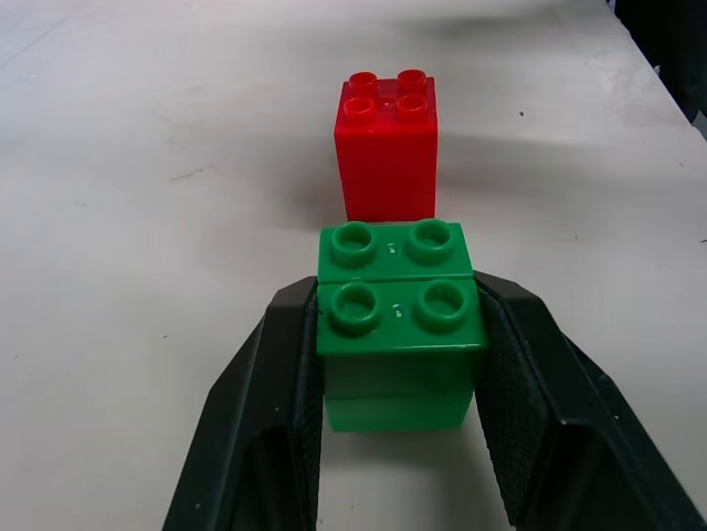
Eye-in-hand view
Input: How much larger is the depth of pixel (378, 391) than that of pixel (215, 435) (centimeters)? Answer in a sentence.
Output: Measured from the camera, pixel (378, 391) sits behind pixel (215, 435) by 2.6 cm.
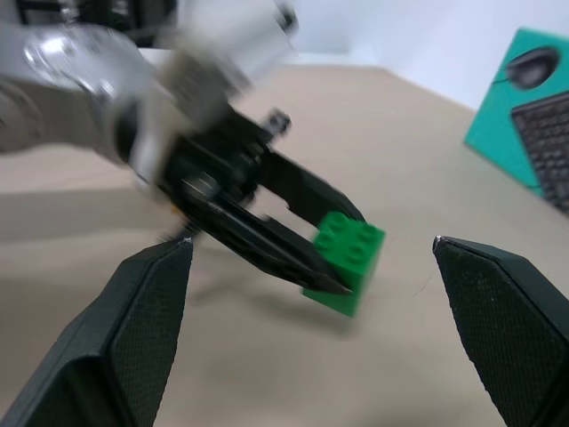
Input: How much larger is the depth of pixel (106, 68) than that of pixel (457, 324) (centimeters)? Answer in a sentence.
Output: Measured from the camera, pixel (106, 68) sits behind pixel (457, 324) by 8.9 cm.
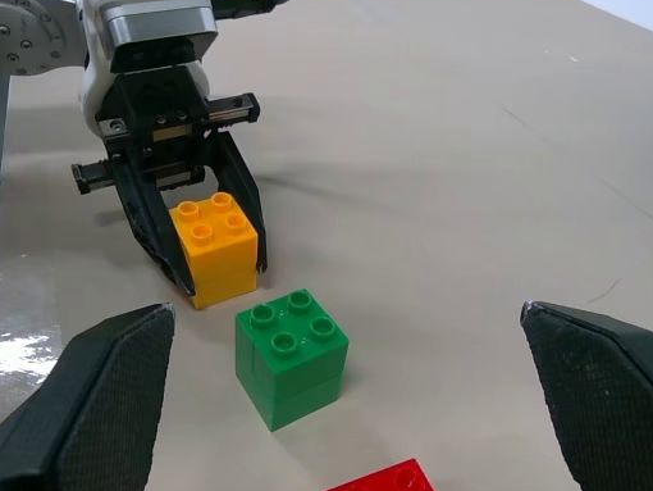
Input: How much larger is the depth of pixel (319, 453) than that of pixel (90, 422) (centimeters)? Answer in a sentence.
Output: Measured from the camera, pixel (319, 453) sits behind pixel (90, 422) by 11.7 cm.
